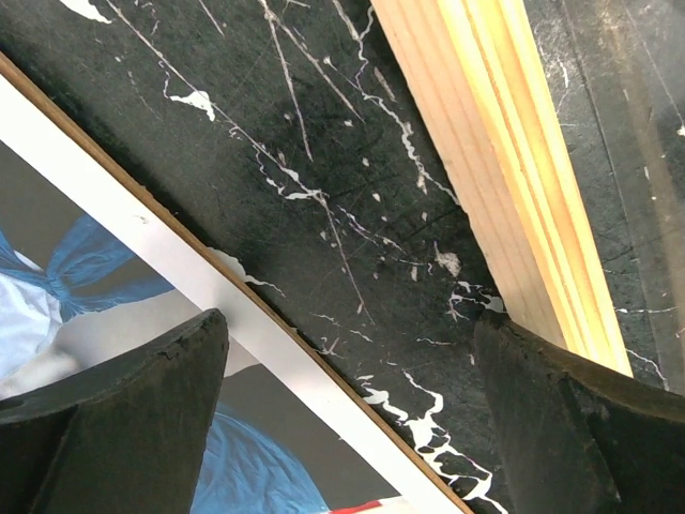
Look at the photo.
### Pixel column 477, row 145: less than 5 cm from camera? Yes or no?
no

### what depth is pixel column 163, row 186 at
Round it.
13 cm

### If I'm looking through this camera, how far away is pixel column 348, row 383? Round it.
17 cm

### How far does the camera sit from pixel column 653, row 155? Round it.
12 cm

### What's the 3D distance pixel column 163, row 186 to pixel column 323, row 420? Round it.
10 cm

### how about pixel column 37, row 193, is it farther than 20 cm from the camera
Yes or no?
no

